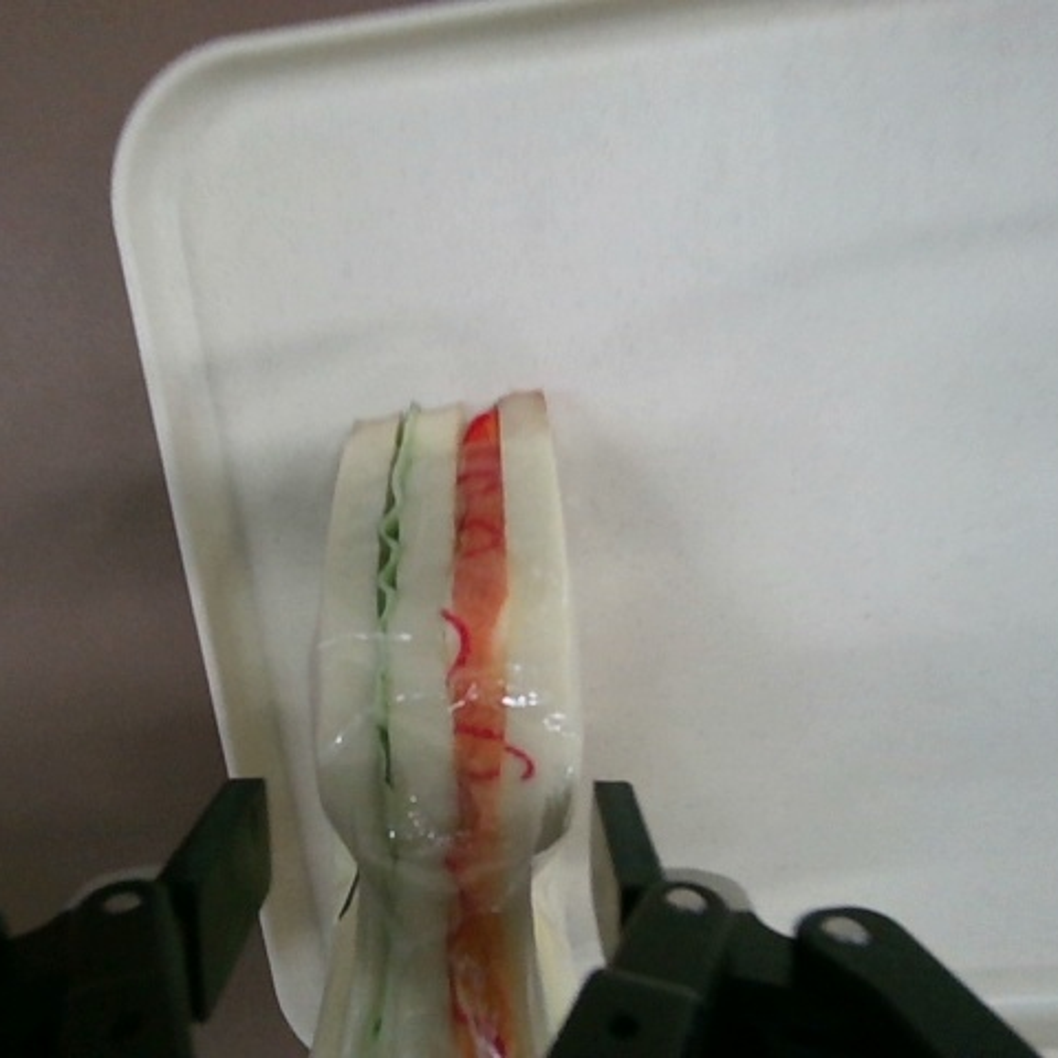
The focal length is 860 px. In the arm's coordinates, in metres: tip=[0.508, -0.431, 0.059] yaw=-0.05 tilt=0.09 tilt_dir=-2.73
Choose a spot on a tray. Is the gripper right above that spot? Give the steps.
Tray: at (836, 274)
Where the gripper would land: (434, 814)
Error right in the picture ≈ 0.086 m
Error up in the picture ≈ 0.102 m
Picture right, in the arm's axes = (cos(yaw), sin(yaw)) = (cos(-0.05), sin(-0.05)) = (0.999, -0.050)
Picture up, in the arm's axes = (-sin(yaw), cos(yaw)) = (0.050, 0.999)
Move = error right × picture right + error up × picture up = 0.086 × (0.999, -0.050) + 0.102 × (0.050, 0.999) = (0.091, 0.098) m
New position = tip + move = (0.508, -0.431) + (0.091, 0.098) = (0.599, -0.333) m
Distance to move = √(0.091² + 0.098²) = 0.134 m
Lined up (within 0.02 m)? 0.134 ≥ 0.02, so no
